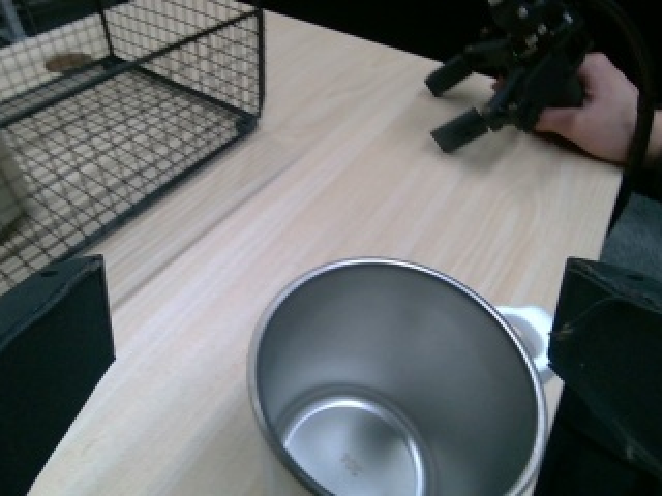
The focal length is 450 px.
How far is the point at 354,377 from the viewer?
0.707ft

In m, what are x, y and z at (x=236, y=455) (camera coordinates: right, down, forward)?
(-0.044, 0.098, 0.207)

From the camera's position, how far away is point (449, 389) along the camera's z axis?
7.68 inches

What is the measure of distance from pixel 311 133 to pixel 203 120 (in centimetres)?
9.7

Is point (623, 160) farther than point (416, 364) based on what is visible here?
Yes

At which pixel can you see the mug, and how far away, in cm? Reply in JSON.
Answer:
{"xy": [400, 381], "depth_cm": 21.1}

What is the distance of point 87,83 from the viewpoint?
0.750 feet

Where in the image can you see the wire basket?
(183, 63)

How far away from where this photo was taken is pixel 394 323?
198mm

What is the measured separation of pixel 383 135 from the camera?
404 mm

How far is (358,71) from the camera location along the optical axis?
0.48 metres

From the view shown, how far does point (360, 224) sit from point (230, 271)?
10.0 centimetres

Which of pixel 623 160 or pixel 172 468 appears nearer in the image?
pixel 172 468

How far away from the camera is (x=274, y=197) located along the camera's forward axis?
334 mm

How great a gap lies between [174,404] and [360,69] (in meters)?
0.40

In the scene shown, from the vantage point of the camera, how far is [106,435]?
20.5 centimetres

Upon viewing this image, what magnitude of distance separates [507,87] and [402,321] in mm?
244

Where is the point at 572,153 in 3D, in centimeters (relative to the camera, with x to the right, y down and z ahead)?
(20.7, -8.2, 40.8)

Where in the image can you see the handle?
[530, 327]

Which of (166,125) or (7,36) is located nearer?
(166,125)
